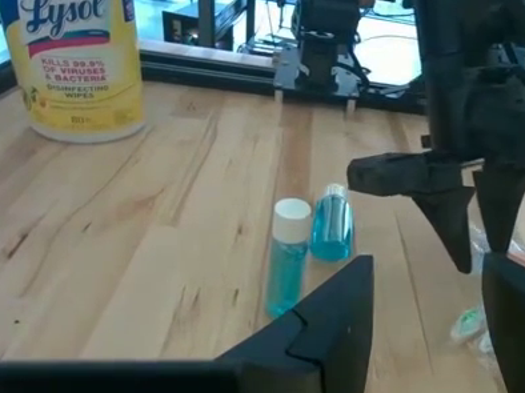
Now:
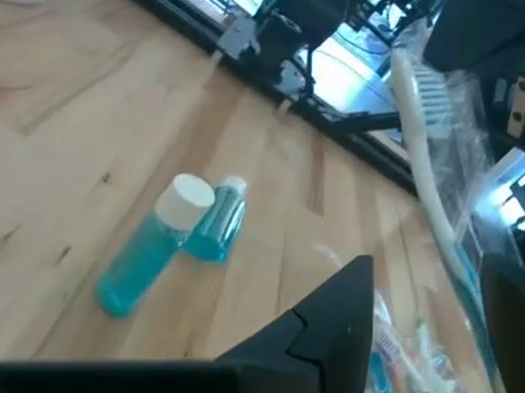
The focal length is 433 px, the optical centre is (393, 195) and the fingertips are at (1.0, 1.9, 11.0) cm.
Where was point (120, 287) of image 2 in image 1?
[279, 302]
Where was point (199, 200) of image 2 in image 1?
[298, 214]
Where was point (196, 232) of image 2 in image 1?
[318, 241]
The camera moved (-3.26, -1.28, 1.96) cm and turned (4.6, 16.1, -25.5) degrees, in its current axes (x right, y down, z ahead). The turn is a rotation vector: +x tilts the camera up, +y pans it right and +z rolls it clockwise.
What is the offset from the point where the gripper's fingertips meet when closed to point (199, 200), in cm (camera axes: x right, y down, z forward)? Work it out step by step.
Same point in image 1: (298, 214)
Lens distortion: small
Without the rotation = (298, 214) rotated by (-4.6, -16.1, 25.5) degrees = (155, 175)
Parallax in x = 155 − 199 = -44 px
Pixels from centre = 155 − 393 = -238 px
Depth = (focal length × move right − pixels from centre × move ahead) / parallax = (433 × (-3.26) − (-238) × 1.96) / (-44) = (-1411.58 − (-466.48)) / (-44) = -945.1 / (-44) = 21.5 cm
Right of the camera = (x − centre x) × depth / focal length = (199 − 393) × 21.5 / 433 = -9.6 cm
Down from the camera = (y − centre y) × depth / focal length = (200 − 195) × 21.5 / 433 = 0.2 cm
From the fingertips = (right, down, depth) − fingertips = (-9.6, 0.2, 21.5) − (1.0, 1.9, 11.0) = (-10.6, -1.7, 10.5) cm
Between the fingers? no
